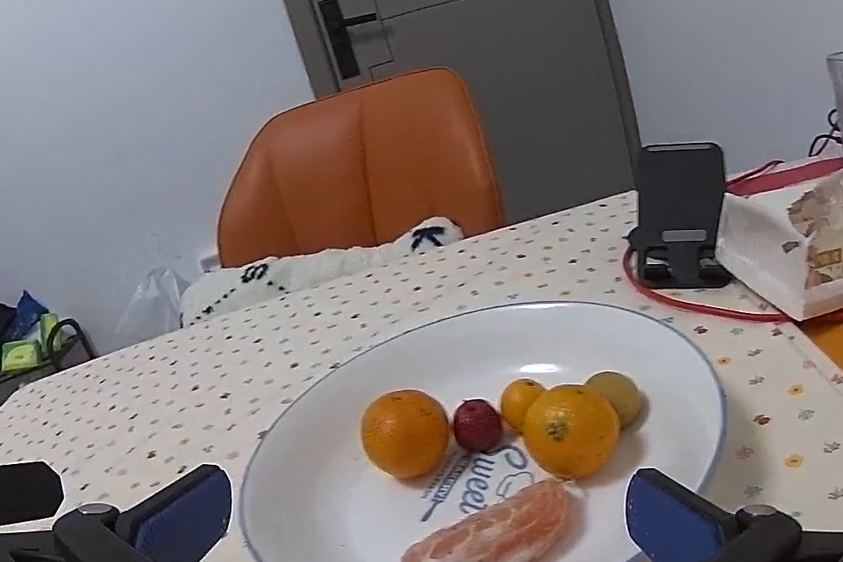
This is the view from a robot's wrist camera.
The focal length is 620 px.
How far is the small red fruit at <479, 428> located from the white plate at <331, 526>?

approx 8.0 centimeters

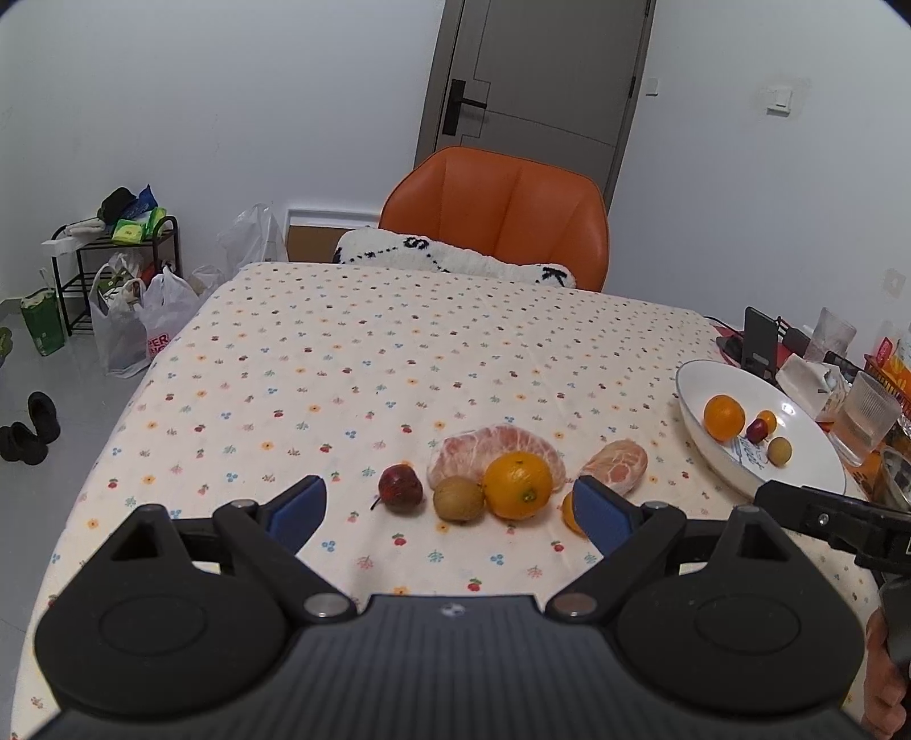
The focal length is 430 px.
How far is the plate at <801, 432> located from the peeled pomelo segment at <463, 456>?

approx 37.1 centimeters

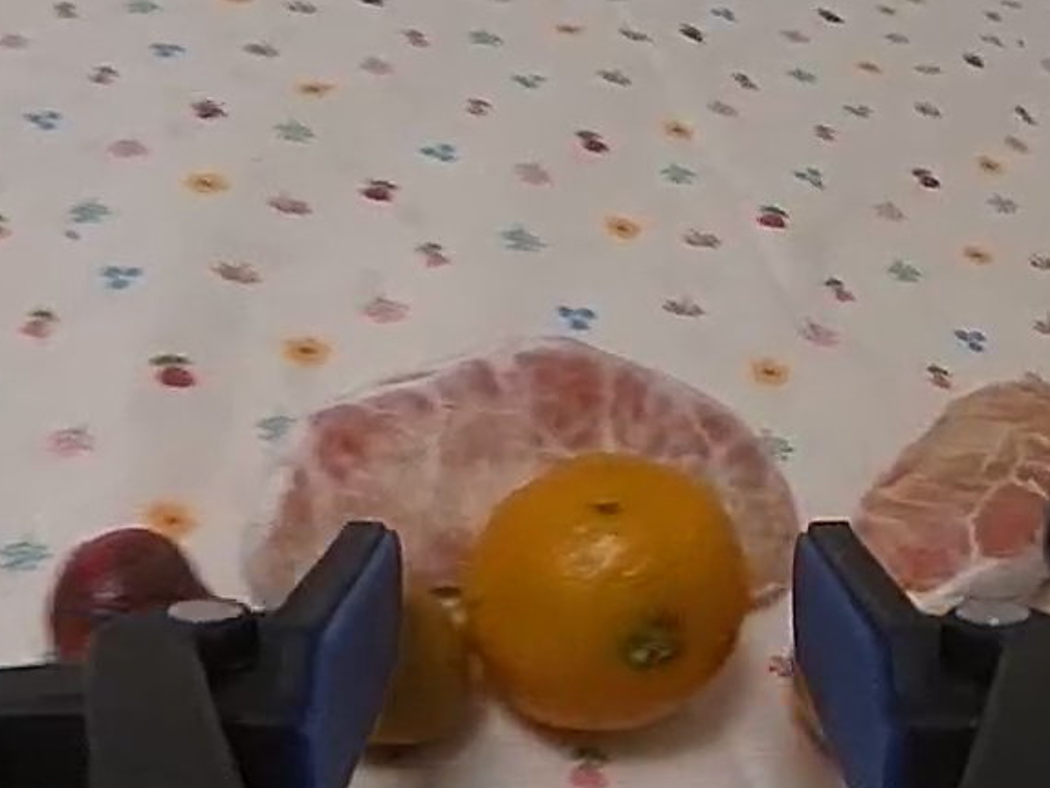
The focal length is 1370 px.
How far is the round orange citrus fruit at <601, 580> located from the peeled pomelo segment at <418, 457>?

approx 4.4 centimeters

